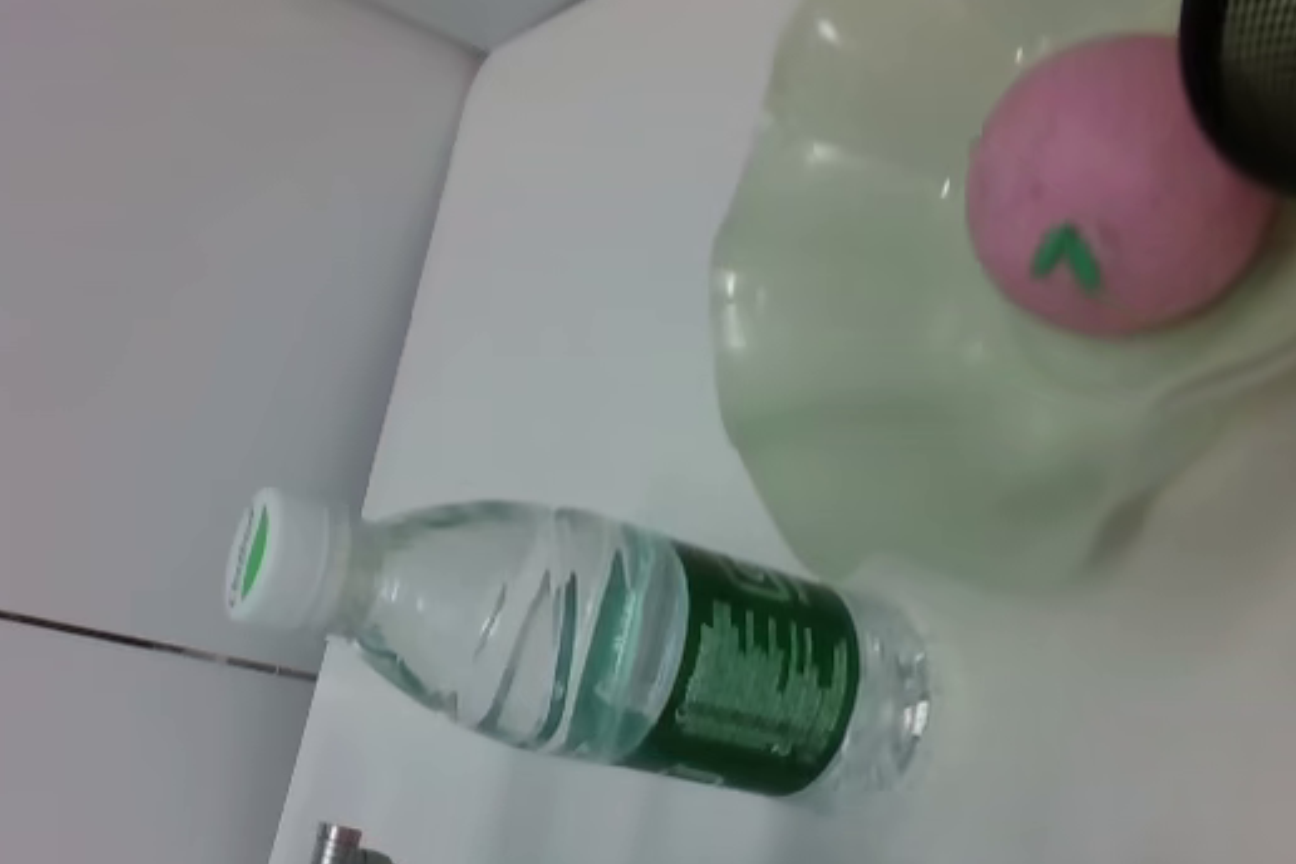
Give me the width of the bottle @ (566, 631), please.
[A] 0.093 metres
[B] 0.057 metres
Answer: [B]
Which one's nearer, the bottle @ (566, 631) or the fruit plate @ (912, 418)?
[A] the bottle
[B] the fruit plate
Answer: [A]
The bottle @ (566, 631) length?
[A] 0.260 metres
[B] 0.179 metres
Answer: [B]
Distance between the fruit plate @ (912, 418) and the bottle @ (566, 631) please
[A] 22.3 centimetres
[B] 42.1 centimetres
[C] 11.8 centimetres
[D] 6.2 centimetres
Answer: [C]
